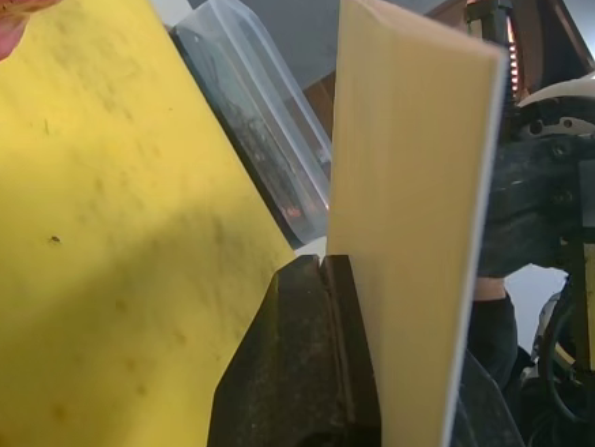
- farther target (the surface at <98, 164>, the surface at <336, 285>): surface at <98, 164>
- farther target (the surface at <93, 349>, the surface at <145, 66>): surface at <145, 66>
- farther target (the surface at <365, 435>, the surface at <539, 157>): surface at <539, 157>
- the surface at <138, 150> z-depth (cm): 23
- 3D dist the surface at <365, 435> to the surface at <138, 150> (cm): 19
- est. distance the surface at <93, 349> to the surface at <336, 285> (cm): 9
